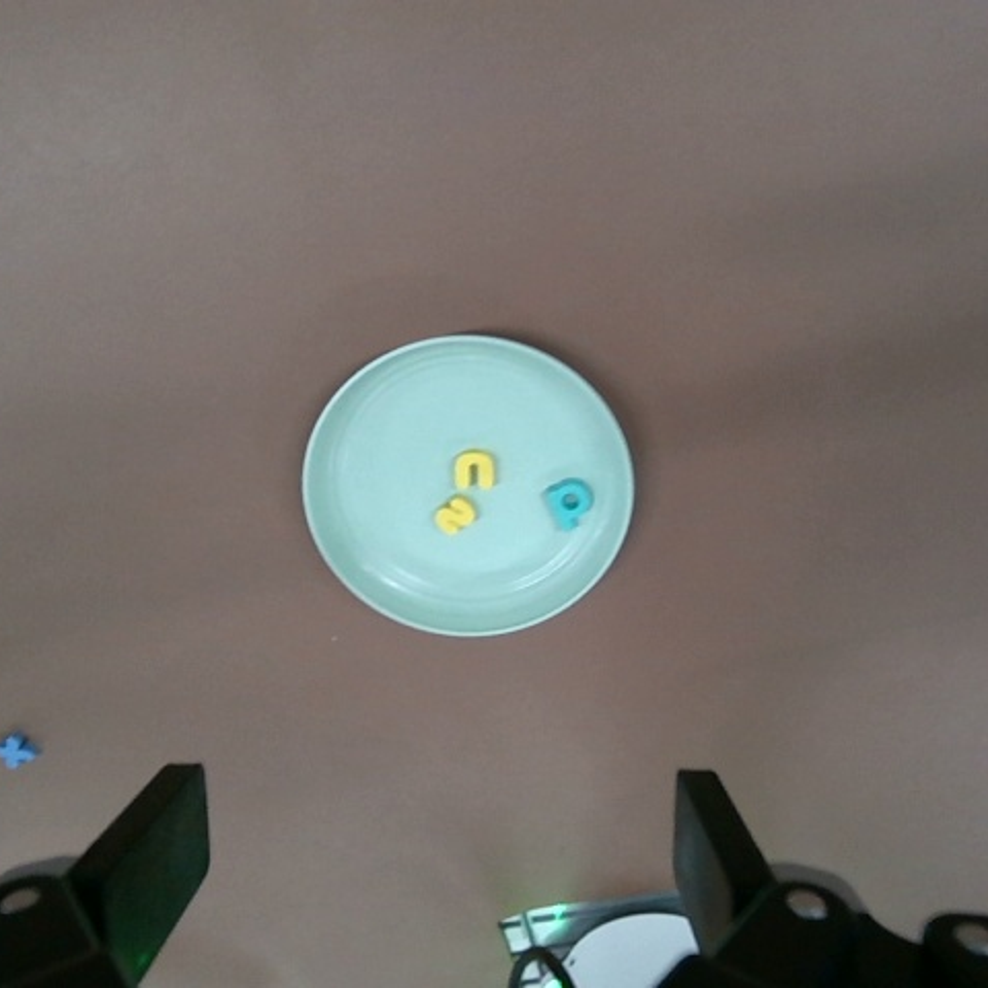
Q1. The round mint-green plate located at (439, 400) is the target. How far do I shift sideways and vertically to align? (in cm)
A1. 2.3 cm left, 8.1 cm up

Q2. How much reach is still needed along the approach axis to get level with the round mint-green plate located at (439, 400)? (in cm)
A2. roughly 32.4 cm

